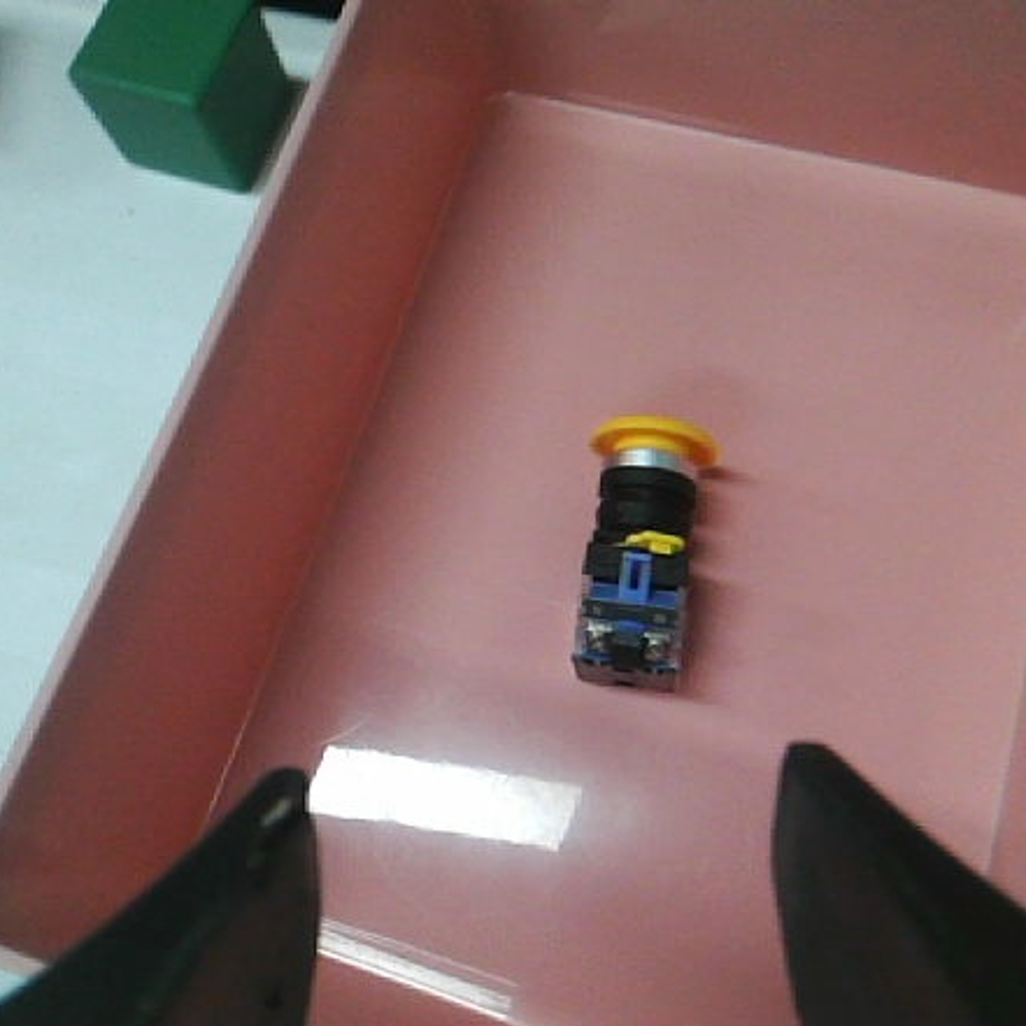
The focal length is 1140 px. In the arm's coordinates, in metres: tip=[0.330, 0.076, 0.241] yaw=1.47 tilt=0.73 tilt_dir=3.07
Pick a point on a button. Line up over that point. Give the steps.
Button: pixel (638, 561)
Spot straight below the gripper: (584, 927)
Error right in the image ≈ 0.019 m
Error up in the image ≈ 0.094 m
Image right, in the arm's axes = (cos(yaw), sin(yaw)) = (cos(1.47), sin(1.47)) = (0.101, 0.995)
Image up, in the arm's axes = (-sin(yaw), cos(yaw)) = (-0.995, 0.101)
Move = error right * image right + error up * image up = 0.019 * (0.101, 0.995) + 0.094 * (-0.995, 0.101) = (-0.092, 0.028) m
Goal = tip + move = (0.330, 0.076) + (-0.092, 0.028) = (0.238, 0.104) m
Distance to move = sqrt((-0.092)^2 + 0.028^2) = 0.096 m
Lined up before moving (within 0.02 m)? 0.096 >= 0.02, so no
